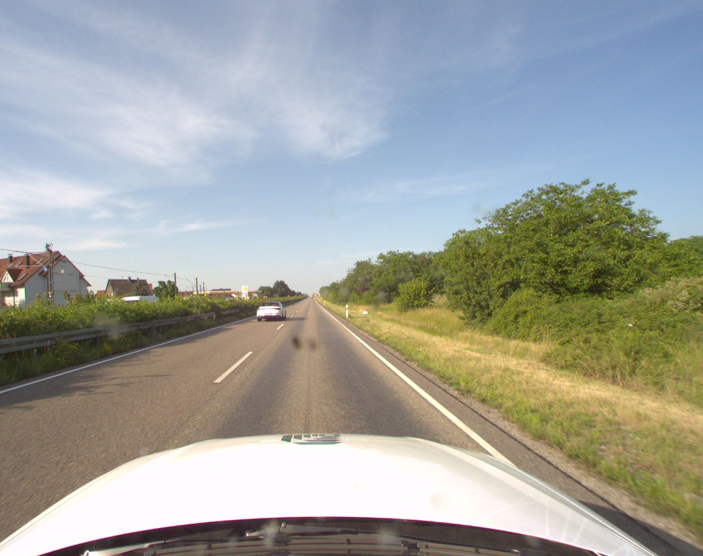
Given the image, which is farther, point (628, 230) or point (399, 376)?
point (628, 230)

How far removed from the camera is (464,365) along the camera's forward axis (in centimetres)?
838

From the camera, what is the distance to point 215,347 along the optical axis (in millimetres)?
11267

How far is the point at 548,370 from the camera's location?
9182mm

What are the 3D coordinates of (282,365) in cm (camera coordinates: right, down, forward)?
(-164, 202, 820)

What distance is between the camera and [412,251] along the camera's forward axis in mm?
75020

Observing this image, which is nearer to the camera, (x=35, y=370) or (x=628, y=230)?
(x=35, y=370)

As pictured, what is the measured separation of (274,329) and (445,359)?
431 inches

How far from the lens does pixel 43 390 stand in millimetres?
5571

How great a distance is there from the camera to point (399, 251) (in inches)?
2958

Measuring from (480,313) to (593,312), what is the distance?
7.31 meters

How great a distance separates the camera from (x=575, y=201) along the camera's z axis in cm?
2907

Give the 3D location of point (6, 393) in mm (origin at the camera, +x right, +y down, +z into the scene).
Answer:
(-5870, 1926, 5330)

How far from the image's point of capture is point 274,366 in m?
8.12

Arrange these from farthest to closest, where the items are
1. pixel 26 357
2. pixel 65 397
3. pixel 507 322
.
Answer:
1. pixel 507 322
2. pixel 26 357
3. pixel 65 397

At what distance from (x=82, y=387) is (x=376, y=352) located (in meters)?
6.96

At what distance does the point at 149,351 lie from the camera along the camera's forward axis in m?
10.3

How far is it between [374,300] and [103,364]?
57.4 metres

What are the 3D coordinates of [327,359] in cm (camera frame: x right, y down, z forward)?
(-65, 203, 895)

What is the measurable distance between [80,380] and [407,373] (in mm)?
6472

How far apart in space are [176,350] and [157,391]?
5.42 metres

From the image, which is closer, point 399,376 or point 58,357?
point 399,376

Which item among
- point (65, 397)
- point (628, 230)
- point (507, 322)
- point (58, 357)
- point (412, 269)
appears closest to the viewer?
point (65, 397)
